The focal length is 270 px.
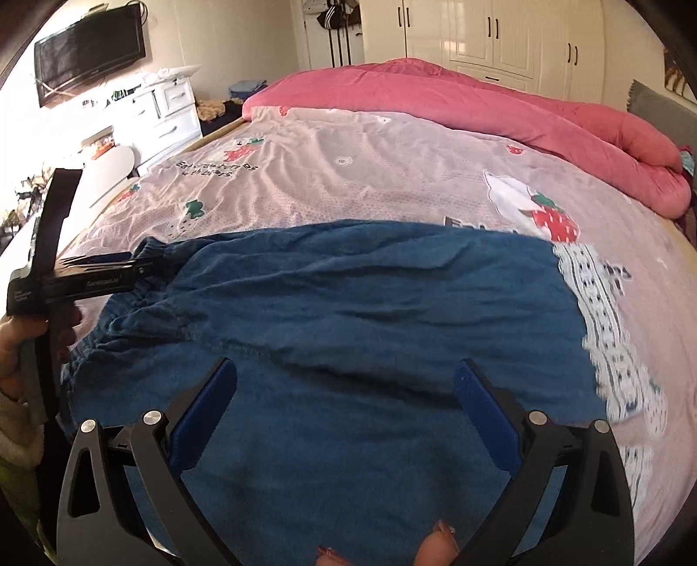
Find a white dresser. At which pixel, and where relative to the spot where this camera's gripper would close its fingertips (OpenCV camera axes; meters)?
[169, 108], offset (-0.997, -1.048, 0.878)

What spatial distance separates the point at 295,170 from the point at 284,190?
6.9 centimetres

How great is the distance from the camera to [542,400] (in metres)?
0.13

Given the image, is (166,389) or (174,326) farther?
(174,326)

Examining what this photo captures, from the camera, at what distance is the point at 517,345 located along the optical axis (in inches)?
6.53

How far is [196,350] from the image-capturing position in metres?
0.18

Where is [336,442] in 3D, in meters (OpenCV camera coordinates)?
(-0.005, 0.088, 0.134)

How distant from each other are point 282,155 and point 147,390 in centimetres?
42.9

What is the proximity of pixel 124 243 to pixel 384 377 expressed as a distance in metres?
0.42

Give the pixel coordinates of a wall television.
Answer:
(87, 52)

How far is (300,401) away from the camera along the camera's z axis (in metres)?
0.15

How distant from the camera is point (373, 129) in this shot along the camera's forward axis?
0.48 metres

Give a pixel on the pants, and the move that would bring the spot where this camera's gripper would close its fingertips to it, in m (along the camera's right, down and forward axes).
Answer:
(348, 331), offset (0.001, -0.008, 0.039)

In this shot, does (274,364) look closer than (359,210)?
Yes

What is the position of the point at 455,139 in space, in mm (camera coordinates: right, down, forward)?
(210, -284, 429)

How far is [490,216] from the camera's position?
27.7cm

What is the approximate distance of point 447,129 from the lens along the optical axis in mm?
468

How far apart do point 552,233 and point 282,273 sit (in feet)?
1.02

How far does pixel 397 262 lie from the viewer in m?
0.22

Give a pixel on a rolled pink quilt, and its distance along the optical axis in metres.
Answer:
(479,99), 0.448 metres

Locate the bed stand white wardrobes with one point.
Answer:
[502, 35]

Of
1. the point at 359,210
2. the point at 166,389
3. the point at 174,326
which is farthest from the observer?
the point at 359,210
